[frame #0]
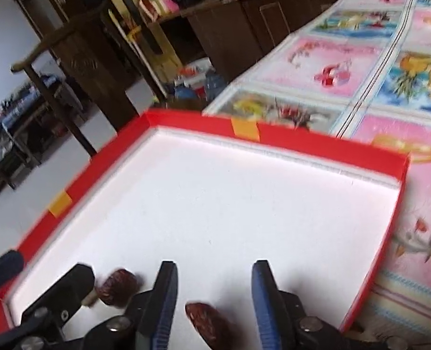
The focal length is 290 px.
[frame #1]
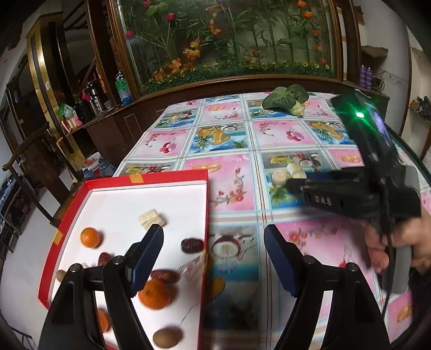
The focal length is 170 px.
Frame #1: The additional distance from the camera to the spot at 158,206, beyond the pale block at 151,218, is 0.043 m.
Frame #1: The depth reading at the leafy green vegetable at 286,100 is 0.381 m.
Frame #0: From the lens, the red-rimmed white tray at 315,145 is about 0.182 m away.
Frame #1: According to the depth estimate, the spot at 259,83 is 1.043 m from the camera.
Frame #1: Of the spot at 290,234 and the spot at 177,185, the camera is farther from the spot at 177,185.
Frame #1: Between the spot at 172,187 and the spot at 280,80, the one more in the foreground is the spot at 172,187.
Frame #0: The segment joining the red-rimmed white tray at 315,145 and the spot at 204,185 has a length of 0.087 m.
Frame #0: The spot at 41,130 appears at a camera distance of 3.389 m.
